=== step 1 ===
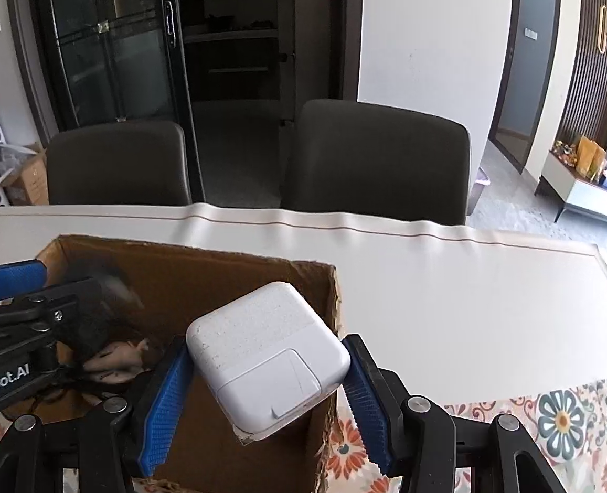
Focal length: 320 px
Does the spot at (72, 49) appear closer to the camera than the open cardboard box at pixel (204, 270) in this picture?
no
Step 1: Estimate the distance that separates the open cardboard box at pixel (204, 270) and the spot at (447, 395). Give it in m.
0.271
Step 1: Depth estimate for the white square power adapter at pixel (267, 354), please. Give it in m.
0.096
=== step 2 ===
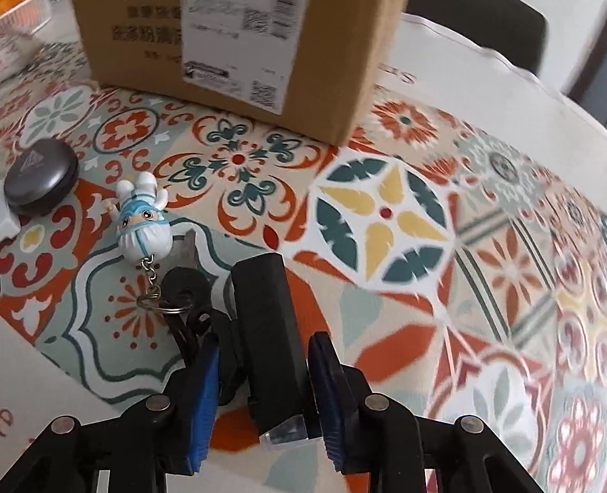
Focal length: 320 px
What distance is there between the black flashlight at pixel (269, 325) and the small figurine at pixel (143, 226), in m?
0.071
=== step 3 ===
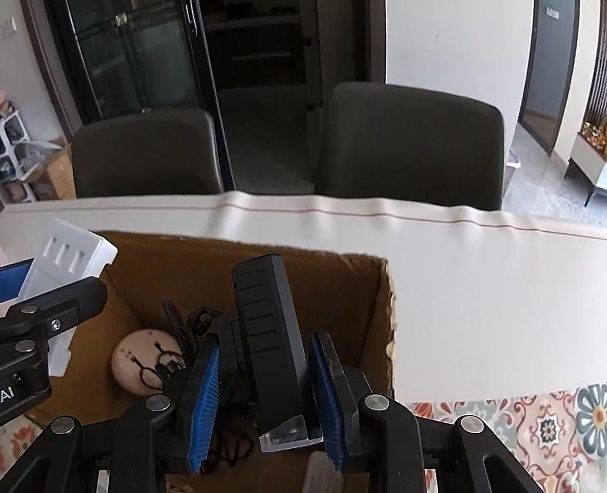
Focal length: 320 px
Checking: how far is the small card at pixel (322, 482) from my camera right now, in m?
0.177
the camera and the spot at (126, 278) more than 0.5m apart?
no
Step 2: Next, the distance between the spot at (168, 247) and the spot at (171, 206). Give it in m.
0.036
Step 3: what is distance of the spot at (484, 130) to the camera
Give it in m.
0.539
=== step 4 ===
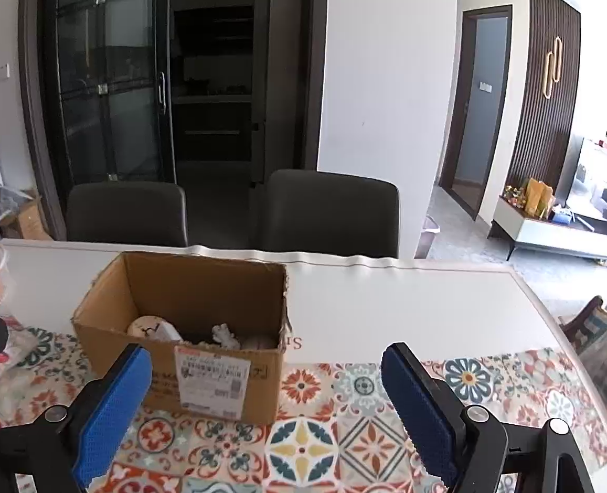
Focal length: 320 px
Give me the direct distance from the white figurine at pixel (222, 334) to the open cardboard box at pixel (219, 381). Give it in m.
0.134
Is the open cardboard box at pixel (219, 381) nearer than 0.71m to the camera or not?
yes
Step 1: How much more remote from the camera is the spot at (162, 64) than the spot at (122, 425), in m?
1.093
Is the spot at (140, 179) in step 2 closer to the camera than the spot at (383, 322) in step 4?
yes
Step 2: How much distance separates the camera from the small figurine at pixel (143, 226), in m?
0.128
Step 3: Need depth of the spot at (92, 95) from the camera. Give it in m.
1.268
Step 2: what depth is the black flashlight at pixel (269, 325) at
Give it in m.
0.107
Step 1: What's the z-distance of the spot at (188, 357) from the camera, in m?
0.101
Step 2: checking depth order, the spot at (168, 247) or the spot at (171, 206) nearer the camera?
spot at (168, 247)
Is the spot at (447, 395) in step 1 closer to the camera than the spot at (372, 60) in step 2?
no
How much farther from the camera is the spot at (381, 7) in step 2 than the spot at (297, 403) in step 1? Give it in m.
0.029
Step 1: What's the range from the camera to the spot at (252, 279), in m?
0.216
